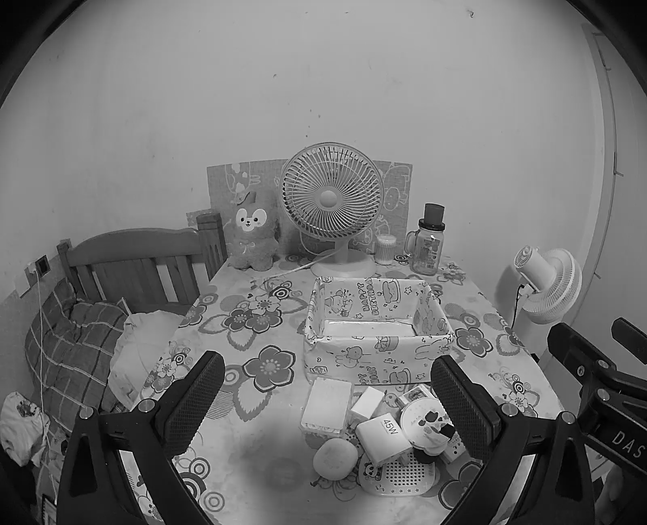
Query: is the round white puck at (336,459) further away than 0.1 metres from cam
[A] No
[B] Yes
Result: [B] Yes
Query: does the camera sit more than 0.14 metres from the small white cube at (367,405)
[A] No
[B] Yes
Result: [B] Yes
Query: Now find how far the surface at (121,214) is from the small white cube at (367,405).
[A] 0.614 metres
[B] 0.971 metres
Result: [B] 0.971 metres
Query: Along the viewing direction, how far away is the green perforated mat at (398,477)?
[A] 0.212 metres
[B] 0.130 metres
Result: [A] 0.212 metres
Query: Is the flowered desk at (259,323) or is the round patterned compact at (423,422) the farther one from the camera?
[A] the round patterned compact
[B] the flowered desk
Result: [B] the flowered desk
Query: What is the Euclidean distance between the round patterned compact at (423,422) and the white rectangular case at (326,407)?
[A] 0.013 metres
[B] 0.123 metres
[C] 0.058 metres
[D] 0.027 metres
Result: [B] 0.123 metres
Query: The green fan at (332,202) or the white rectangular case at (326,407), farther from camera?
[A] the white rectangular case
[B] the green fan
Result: [B] the green fan
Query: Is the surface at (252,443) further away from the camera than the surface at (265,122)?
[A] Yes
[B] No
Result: [B] No
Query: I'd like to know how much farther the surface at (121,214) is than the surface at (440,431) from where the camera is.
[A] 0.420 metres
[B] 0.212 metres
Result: [A] 0.420 metres
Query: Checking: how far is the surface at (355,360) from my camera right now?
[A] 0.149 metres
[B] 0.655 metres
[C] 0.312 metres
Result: [C] 0.312 metres
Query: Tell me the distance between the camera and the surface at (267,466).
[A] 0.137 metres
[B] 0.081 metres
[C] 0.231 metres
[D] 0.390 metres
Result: [C] 0.231 metres
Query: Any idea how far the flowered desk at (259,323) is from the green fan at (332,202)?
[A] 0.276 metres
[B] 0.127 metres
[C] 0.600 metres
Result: [A] 0.276 metres
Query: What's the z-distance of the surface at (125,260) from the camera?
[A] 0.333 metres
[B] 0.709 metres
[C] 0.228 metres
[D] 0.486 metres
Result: [B] 0.709 metres
